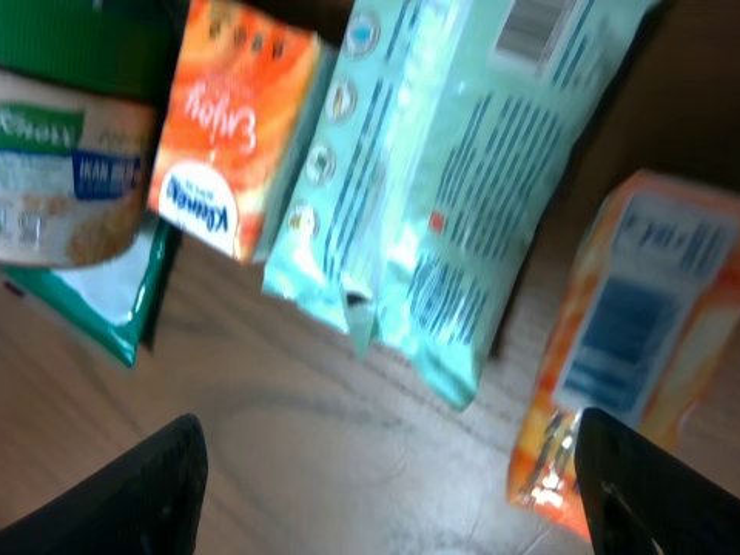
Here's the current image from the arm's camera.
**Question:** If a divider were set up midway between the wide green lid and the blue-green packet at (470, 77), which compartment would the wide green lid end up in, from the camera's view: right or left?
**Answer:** left

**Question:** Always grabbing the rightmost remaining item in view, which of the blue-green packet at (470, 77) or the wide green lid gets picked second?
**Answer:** the wide green lid

